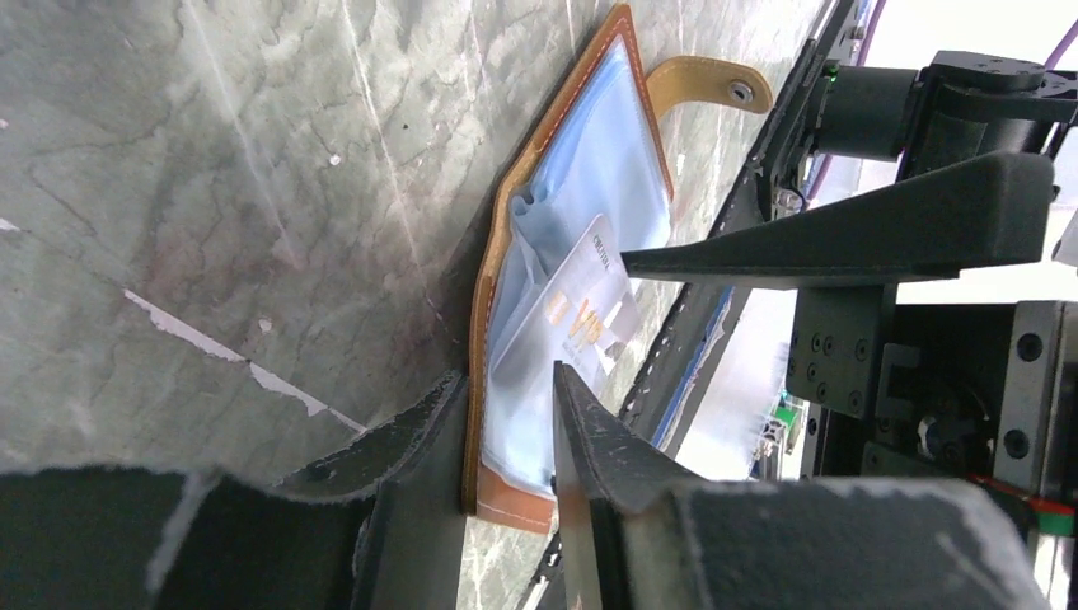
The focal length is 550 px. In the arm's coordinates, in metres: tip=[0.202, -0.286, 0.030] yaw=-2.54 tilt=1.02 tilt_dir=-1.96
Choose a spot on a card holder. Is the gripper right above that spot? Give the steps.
Card holder: pixel (585, 191)
Going straight down, the gripper lands at: (506, 369)
Gap right in the image: about 0.049 m
Gap up in the image: about 0.040 m
Image right, in the arm's axes = (cos(yaw), sin(yaw)) = (cos(-2.54), sin(-2.54)) = (-0.824, -0.566)
Image up, in the arm's axes = (-sin(yaw), cos(yaw)) = (0.566, -0.824)
Move = gap right * image right + gap up * image up = 0.049 * (-0.824, -0.566) + 0.040 * (0.566, -0.824) = (-0.018, -0.061) m
New position = tip + move = (0.202, -0.286) + (-0.018, -0.061) = (0.184, -0.347) m
Length of the move = sqrt((-0.018)^2 + (-0.061)^2) = 0.064 m
Lined up (within 0.02 m)? 0.064 >= 0.02, so no
